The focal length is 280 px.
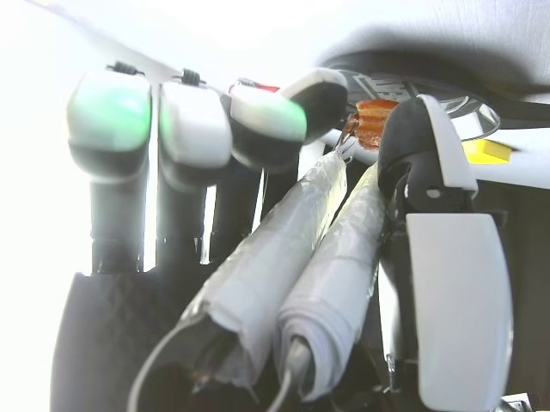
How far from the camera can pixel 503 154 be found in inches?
11.67

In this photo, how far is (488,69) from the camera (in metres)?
0.150

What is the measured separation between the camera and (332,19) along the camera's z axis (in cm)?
14.1

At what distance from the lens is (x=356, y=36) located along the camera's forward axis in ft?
0.492

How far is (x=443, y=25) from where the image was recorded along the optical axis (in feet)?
0.409

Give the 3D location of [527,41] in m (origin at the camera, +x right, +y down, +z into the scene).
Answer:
(0.120, -0.086, 0.121)

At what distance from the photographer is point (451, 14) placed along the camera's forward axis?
0.117 metres

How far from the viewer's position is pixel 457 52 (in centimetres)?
14.3

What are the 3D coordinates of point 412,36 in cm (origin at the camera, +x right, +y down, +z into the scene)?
(7.2, -9.7, 13.8)

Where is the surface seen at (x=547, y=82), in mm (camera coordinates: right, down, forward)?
(159, -81, 148)

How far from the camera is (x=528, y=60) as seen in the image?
0.438ft

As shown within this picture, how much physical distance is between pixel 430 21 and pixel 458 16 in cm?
1.2

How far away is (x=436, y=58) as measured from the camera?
15.2 cm
